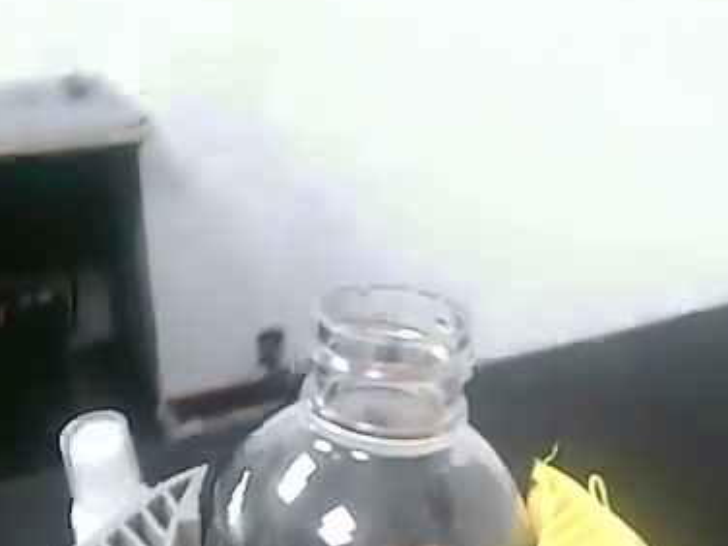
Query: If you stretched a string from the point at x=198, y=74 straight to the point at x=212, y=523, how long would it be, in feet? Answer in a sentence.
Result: The point at x=212, y=523 lies at a distance from the point at x=198, y=74 of about 5.1 ft.
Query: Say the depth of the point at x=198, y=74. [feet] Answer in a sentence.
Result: The camera sees the point at x=198, y=74 at a depth of 5.2 ft.
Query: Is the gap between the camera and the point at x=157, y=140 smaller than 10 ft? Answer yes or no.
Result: Yes
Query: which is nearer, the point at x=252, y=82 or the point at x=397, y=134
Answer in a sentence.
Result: The point at x=252, y=82 and the point at x=397, y=134 differ in depth, and the closer of them is the point at x=397, y=134.
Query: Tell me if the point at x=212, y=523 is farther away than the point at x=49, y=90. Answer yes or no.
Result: No
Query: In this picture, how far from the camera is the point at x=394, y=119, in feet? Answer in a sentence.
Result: The point at x=394, y=119 has a depth from the camera of 4.1 ft.
